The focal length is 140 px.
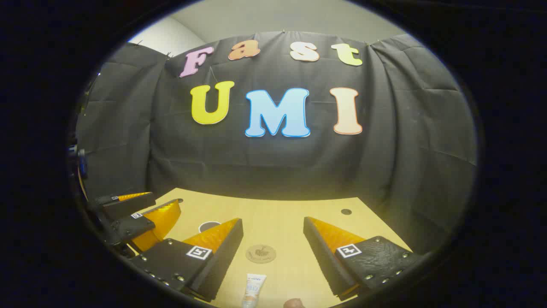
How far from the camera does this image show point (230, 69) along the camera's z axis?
0.706 metres

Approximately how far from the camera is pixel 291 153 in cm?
75.5

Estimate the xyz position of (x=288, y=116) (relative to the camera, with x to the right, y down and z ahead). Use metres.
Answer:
(0.079, -0.256, 0.725)

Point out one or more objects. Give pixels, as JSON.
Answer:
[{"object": "toothpaste", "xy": [254, 291]}]

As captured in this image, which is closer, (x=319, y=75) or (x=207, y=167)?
(x=319, y=75)

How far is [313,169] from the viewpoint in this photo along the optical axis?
75.3 cm

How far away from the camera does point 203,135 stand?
2.582 feet

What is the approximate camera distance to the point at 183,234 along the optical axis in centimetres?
34.6

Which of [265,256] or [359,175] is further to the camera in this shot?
[359,175]

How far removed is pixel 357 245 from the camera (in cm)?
6.3

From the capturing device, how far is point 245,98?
0.737 metres

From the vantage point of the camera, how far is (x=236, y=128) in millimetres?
773

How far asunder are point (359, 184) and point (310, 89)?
28.27 inches

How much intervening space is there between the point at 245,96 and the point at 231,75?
0.733 ft

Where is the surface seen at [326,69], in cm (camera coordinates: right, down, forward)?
(33.0, -63.9, 65.1)

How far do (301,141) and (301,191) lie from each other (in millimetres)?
329

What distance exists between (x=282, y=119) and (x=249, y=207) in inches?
21.68
